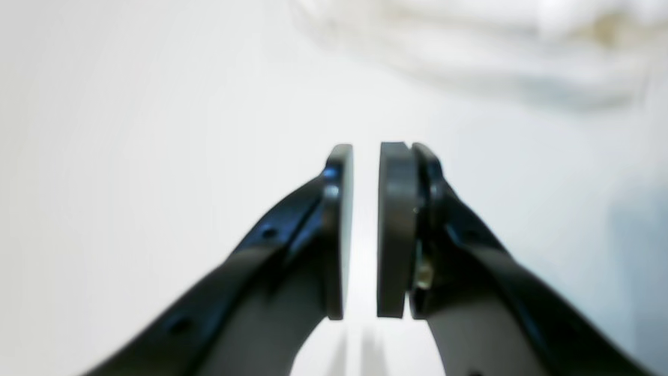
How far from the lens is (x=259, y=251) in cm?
8.0

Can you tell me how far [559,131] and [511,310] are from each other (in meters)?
0.22

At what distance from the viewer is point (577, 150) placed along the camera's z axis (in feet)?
0.75

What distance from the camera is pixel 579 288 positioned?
0.633 feet

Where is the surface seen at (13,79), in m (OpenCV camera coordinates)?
(-0.215, -0.073, 0.301)

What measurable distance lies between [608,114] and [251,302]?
26.1 centimetres

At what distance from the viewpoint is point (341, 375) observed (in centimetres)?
18.9

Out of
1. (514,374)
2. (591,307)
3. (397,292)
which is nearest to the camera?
(514,374)

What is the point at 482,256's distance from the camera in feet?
0.24

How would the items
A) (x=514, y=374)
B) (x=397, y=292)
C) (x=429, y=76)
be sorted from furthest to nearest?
(x=429, y=76) → (x=397, y=292) → (x=514, y=374)

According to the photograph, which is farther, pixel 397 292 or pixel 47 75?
pixel 47 75

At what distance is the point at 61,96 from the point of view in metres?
0.29

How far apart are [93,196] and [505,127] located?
0.25 meters

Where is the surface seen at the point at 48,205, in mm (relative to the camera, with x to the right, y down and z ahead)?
(-160, 10, 250)

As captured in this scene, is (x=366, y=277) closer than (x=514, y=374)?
No

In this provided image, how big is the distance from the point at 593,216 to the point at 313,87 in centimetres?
18.7

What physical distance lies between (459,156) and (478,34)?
105mm

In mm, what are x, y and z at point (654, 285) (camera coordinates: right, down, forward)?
(164, 50, 189)

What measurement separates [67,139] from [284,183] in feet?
0.46

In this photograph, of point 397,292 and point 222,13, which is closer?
point 397,292

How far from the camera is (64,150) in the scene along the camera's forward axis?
26.8 cm

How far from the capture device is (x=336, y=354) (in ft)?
0.64

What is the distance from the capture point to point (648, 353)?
0.574ft
